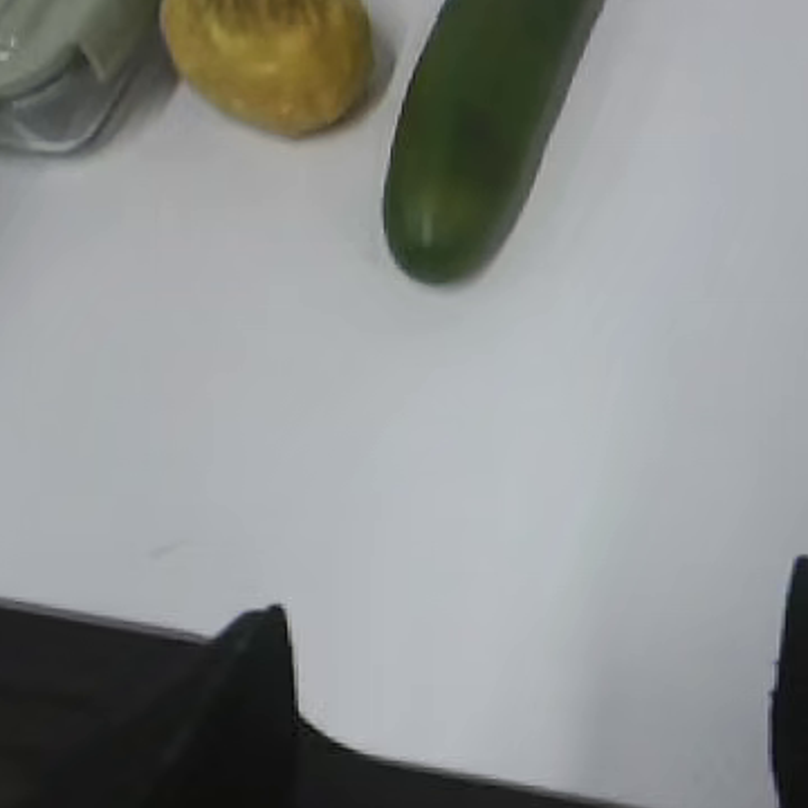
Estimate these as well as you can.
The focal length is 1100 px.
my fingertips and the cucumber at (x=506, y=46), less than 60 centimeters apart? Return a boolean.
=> True
